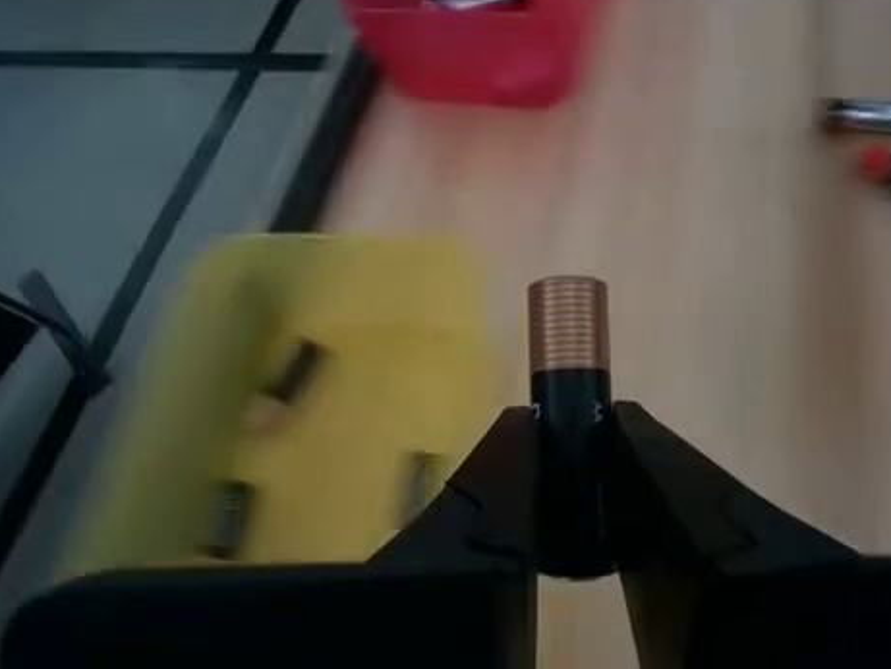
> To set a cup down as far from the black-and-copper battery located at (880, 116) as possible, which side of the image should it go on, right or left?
Left
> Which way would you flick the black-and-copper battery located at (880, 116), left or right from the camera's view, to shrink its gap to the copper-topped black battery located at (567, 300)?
Left
